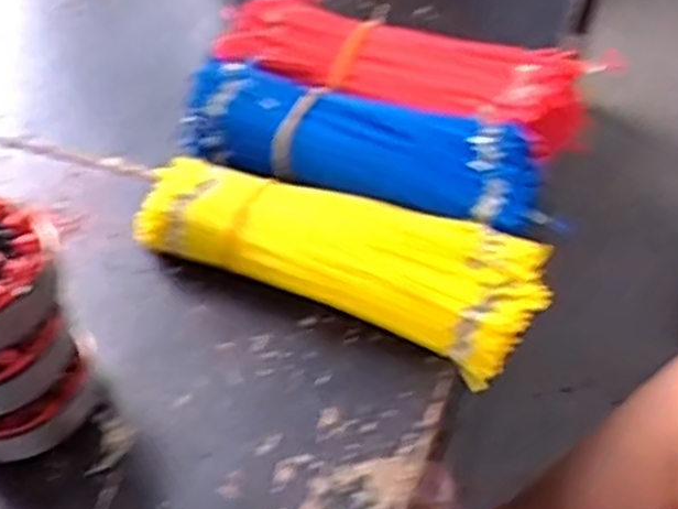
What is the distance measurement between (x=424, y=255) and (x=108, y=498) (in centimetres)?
22.2

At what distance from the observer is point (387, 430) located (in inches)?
18.40

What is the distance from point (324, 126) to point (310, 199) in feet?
0.190

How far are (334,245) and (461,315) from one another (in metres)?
0.086

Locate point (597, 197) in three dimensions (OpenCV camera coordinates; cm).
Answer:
(34.3, -7.3, 117.6)

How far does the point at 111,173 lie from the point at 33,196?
5.7cm

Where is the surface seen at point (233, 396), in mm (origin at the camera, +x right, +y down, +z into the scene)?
(-61, 81, 484)

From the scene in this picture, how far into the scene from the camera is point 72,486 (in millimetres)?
448

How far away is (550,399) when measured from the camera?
1129 millimetres

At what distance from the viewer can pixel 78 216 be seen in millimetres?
588

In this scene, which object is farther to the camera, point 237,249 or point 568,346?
point 568,346

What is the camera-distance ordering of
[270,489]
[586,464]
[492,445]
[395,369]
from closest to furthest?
[270,489] < [395,369] < [586,464] < [492,445]

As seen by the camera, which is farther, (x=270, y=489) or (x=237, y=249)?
(x=237, y=249)

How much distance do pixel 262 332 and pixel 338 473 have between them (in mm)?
108

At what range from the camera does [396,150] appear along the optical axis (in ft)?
1.800

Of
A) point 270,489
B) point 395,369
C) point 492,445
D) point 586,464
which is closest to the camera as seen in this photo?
point 270,489

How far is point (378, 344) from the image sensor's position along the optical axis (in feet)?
1.674

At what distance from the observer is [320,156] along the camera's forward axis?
0.559m

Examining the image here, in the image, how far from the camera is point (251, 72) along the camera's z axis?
609 millimetres

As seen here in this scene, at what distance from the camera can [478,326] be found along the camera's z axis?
0.476 meters

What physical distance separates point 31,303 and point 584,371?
0.873 m

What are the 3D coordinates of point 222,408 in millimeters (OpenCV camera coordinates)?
(-66, 88, 479)
